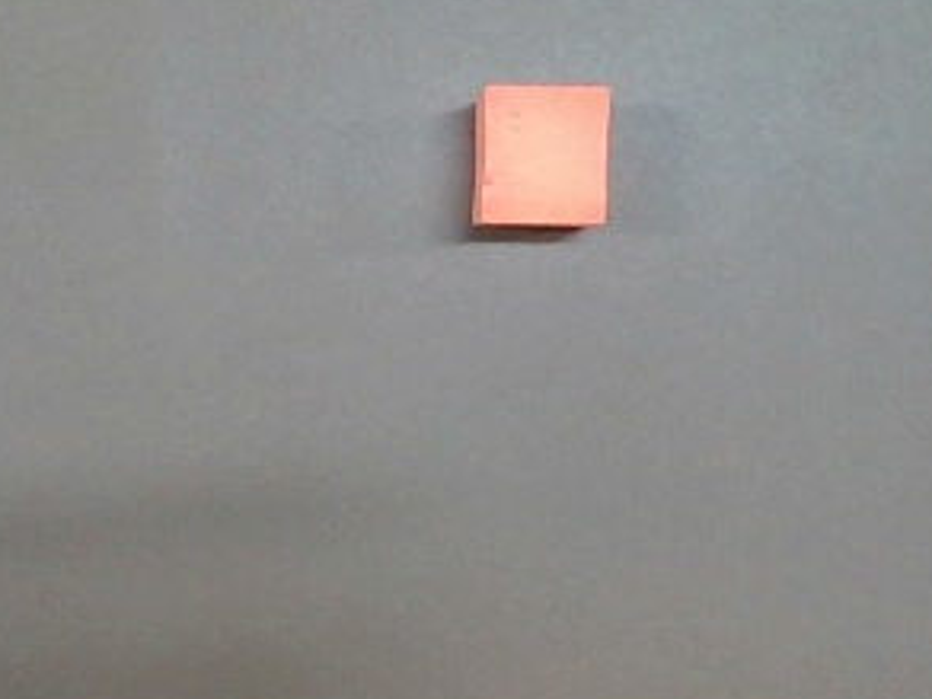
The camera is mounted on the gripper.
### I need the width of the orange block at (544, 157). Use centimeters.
approximately 6.6 cm

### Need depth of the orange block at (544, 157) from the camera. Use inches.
approximately 23.2 in

